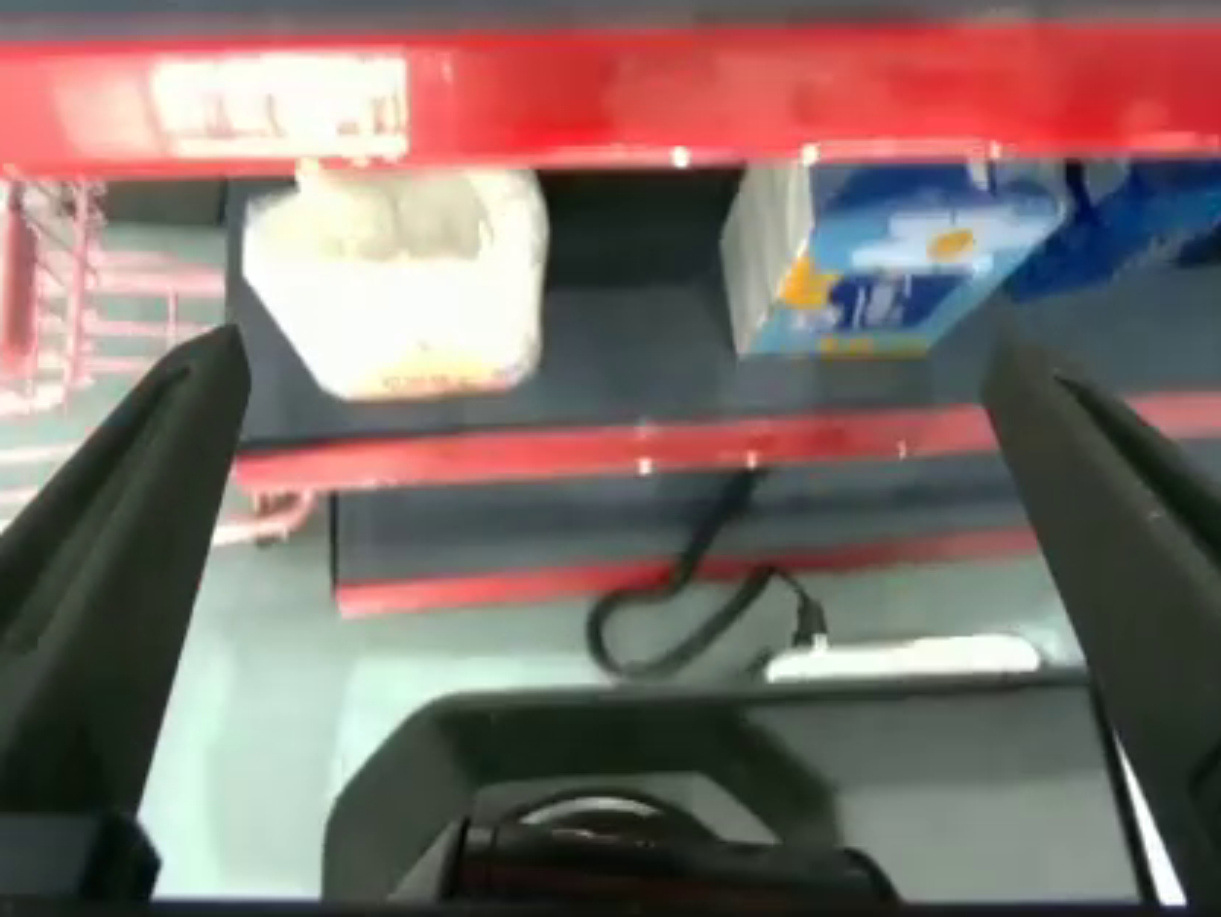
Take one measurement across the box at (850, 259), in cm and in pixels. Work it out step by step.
Physical span ≈ 18.8 cm
Edge pixels: (722, 259), (1023, 259)
Span in the image = 1023 - 722 = 301 px
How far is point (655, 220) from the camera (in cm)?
69.2
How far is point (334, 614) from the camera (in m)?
1.165
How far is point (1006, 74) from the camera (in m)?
0.271
